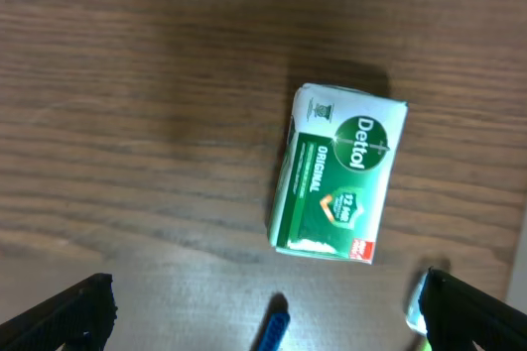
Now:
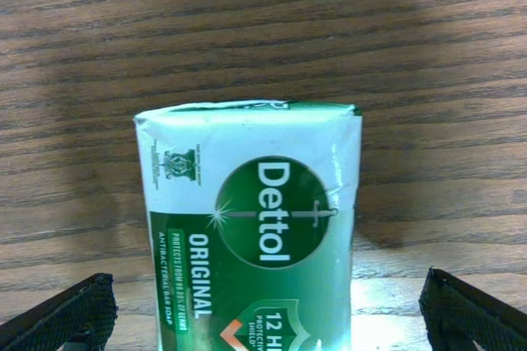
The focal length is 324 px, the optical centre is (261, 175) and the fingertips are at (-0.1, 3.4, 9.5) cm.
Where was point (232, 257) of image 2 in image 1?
[337, 161]
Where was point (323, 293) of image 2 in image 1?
[374, 189]
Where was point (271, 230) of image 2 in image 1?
[358, 151]
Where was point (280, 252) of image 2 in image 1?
[360, 163]
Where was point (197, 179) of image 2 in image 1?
[329, 120]
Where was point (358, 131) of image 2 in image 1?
[405, 113]
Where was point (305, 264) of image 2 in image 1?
[370, 172]
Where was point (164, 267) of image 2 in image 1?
[300, 161]
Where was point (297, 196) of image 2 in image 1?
[373, 137]
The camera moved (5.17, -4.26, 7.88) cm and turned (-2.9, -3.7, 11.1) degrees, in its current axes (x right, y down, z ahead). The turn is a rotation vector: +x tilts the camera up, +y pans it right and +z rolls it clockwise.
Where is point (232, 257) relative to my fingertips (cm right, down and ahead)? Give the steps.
In image 1: (337, 161)
Lens distortion: small
Without the rotation = (337, 161) rotated by (2.9, 3.7, -11.1) degrees = (354, 127)
Shift in y = 127 - 257 = -130 px
Pixels from centre = 127 - 175 = -48 px
Depth = (focal length * move down - pixels from centre * move ahead) / shift = (324 * (-4.26) - (-48) * 7.88) / (-130) = (-1380.24 - (-378.24)) / (-130) = -1002 / (-130) = 7.7 cm
Right of the camera = (x - centre x) * depth / focal length = (232 - 261) * 7.7 / 324 = -0.7 cm
Down from the camera = (y - centre y) * depth / focal length = (257 - 175) * 7.7 / 324 = 1.9 cm
Offset = (right, down, depth) - fingertips = (-0.7, 1.9, 7.7) - (-0.1, 3.4, 9.5) = (-0.6, -1.5, -1.8) cm
Between the fingers? no
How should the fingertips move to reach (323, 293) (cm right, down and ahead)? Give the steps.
In image 1: (374, 189)
Lens distortion: small
Without the rotation = (374, 189) rotated by (2.9, 3.7, -11.1) degrees = (397, 148)
Shift in y = 148 - 293 = -145 px
Pixels from centre = 148 - 175 = -27 px
Depth = (focal length * move down - pixels from centre * move ahead) / shift = (324 * (-4.26) - (-27) * 7.88) / (-145) = (-1380.24 - (-212.76)) / (-145) = -1167.48 / (-145) = 8.1 cm
Right of the camera = (x - centre x) * depth / focal length = (323 - 261) * 8.1 / 324 = 1.6 cm
Down from the camera = (y - centre y) * depth / focal length = (293 - 175) * 8.1 / 324 = 2.9 cm
Offset = (right, down, depth) - fingertips = (1.6, 2.9, 8.1) - (-0.1, 3.4, 9.5) = (1.7, -0.5, -1.4) cm
Between the fingers? maybe
